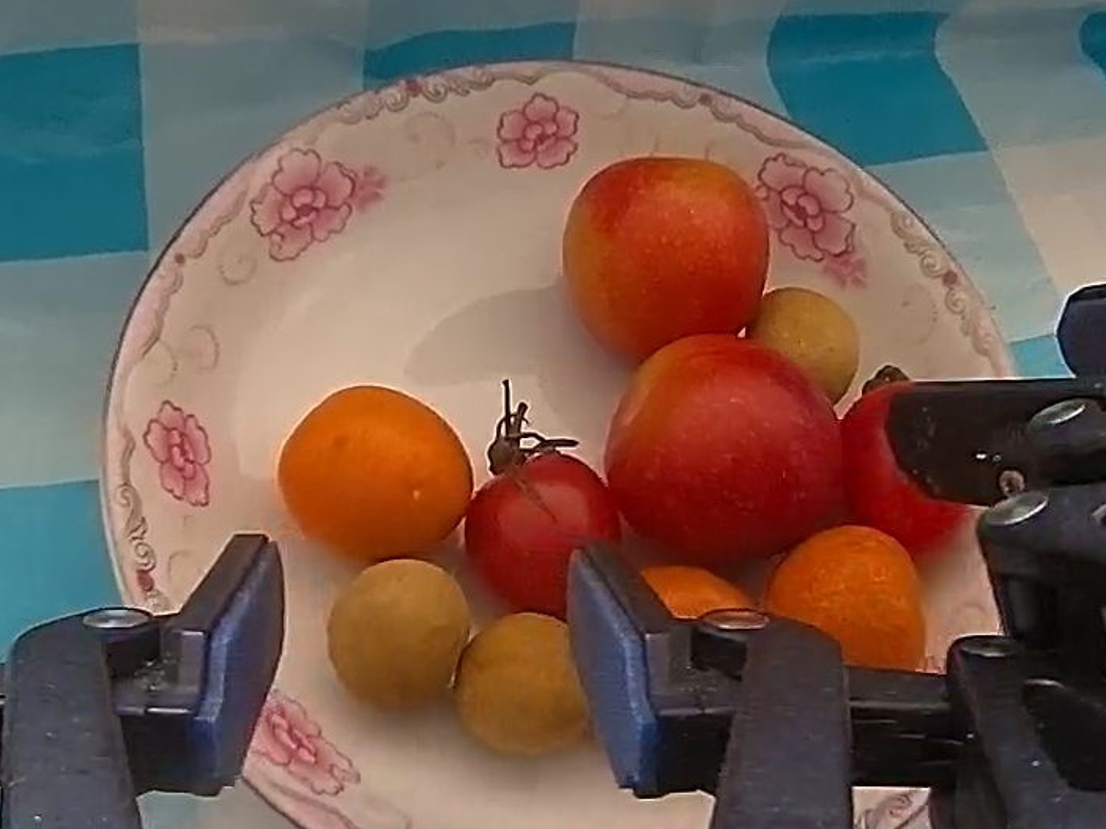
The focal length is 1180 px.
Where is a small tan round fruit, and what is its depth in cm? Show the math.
Location: (809, 328)
Opposite edges: (764, 297), (856, 373)
Apparent span = sqrt((856 - 764)^2 + (373 - 297)^2) = 119 px
Actual span: about 2.5 cm
Distance from the camera = focal length * actual span / apparent span = 1180 * 2.5 / 119 = 24.8 cm
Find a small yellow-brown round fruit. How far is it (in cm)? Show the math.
Location: (397, 626)
Opposite edges: (398, 560), (398, 710)
Apparent span = 710 - 560 = 150 px
Actual span: about 2.7 cm
Distance from the camera = focal length * actual span / apparent span = 1180 * 2.7 / 150 = 21.2 cm
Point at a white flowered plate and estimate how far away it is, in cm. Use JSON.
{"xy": [388, 243], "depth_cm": 26.2}
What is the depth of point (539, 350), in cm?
25.5
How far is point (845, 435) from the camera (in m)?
0.219
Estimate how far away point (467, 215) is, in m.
0.268
